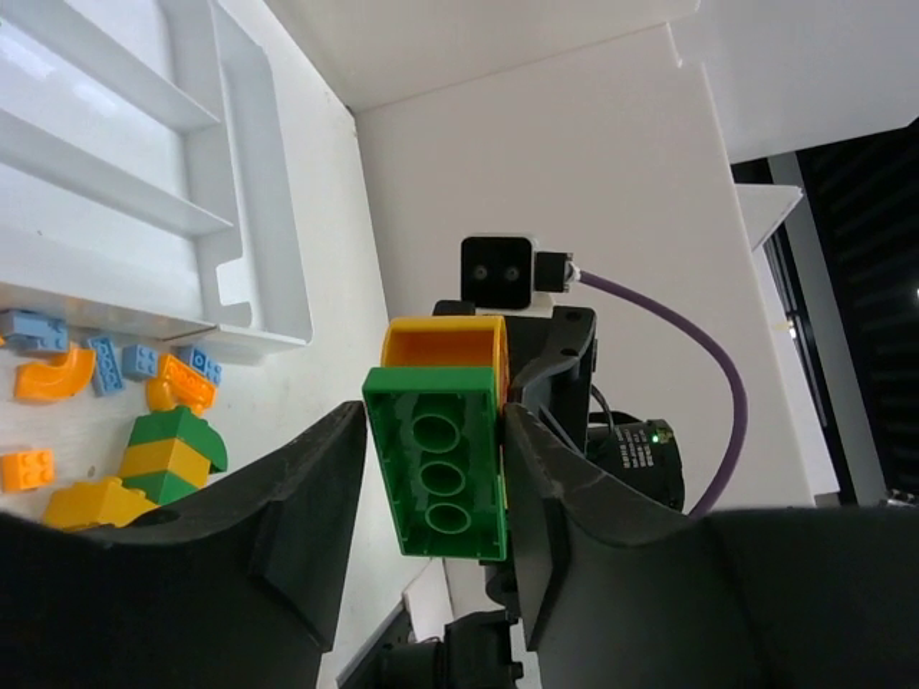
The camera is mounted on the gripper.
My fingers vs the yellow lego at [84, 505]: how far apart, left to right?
163 mm left.
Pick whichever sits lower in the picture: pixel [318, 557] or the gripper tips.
Pixel [318, 557].
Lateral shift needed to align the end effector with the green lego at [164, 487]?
146 mm left.
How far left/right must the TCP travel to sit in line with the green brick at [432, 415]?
1 mm left.
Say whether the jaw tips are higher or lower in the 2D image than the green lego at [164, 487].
Higher.
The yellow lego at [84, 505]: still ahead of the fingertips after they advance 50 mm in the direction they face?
No.
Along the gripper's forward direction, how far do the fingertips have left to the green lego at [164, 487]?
44 mm.
